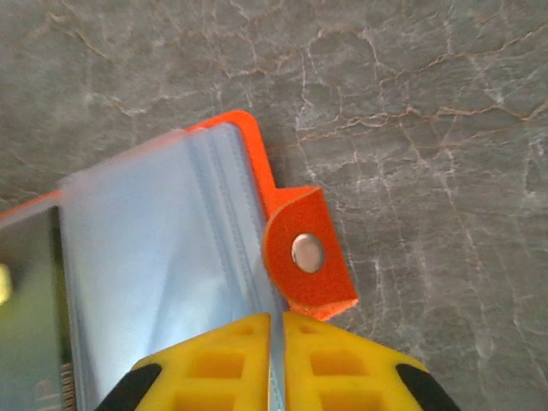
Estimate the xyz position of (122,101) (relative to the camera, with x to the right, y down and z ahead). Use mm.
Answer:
(-66, -43, 141)

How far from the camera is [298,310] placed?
92 mm

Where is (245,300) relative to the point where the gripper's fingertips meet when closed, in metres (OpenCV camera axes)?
(-0.010, -0.007, 0.002)

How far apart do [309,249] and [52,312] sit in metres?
0.10

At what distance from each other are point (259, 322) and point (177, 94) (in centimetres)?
9.7

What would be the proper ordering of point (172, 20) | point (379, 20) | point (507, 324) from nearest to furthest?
point (507, 324) < point (379, 20) < point (172, 20)

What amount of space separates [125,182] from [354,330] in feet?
0.29

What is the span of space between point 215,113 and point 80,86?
0.07 metres

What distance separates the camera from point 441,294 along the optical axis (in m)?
0.10

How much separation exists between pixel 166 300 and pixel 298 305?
42 millimetres

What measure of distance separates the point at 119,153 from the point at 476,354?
14.3 cm

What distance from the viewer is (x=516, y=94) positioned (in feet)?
0.33

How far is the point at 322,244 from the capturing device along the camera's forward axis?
91 millimetres

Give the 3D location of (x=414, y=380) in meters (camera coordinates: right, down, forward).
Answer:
(0.024, 0.031, 0.059)

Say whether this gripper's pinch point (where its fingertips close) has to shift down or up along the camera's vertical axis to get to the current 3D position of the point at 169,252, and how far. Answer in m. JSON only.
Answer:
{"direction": "up", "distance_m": 0.020}

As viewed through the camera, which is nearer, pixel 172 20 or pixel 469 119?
pixel 469 119

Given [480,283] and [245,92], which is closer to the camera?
[480,283]

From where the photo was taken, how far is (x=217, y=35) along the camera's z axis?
0.14 meters

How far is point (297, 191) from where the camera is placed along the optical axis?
0.10 meters

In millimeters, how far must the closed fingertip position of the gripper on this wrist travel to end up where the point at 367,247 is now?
37

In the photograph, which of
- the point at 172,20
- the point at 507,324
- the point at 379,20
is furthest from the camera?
the point at 172,20

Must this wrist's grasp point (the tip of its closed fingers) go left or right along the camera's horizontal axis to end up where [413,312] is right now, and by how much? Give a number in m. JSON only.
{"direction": "right", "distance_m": 0.040}

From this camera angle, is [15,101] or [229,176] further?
[15,101]

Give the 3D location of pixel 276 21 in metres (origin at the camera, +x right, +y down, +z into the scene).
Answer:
(-0.001, -0.070, 0.129)

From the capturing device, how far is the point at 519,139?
0.10 metres

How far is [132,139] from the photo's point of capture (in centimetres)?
13.7

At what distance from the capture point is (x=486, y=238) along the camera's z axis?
0.10 meters
